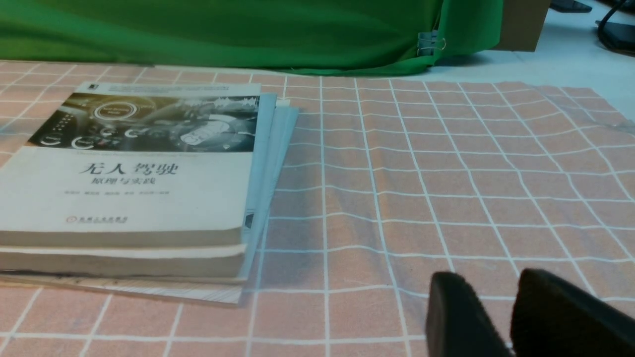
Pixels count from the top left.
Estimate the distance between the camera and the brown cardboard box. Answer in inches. around 24.8 inches
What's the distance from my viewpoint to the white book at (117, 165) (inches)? around 13.8 inches
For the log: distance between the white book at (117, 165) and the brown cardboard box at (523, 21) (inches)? around 22.0 inches
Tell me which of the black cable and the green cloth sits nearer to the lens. the green cloth
